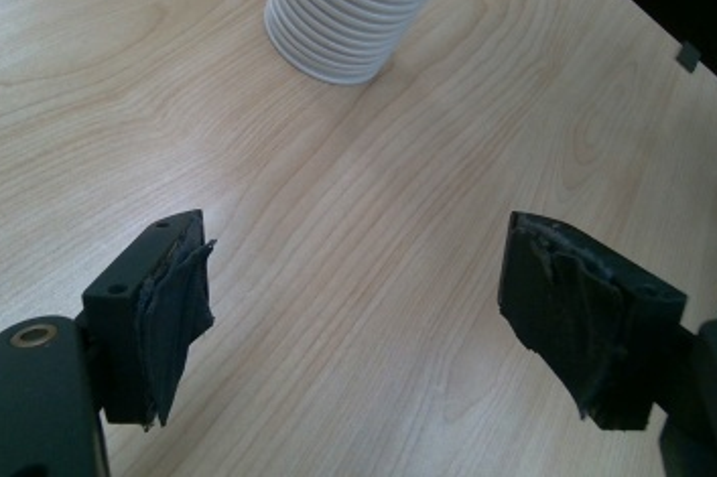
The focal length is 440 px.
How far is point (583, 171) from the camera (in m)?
0.284
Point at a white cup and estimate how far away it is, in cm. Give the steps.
Location: (336, 29)
Edge pixels: (271, 37), (401, 37)
Size in the image = 401 - 271 = 130 px
True size ≈ 6.6 cm
Depth = focal length × true size / size in the image = 440 × 6.6 / 130 = 22.3 cm
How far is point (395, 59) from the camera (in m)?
0.262
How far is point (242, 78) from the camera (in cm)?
21.4
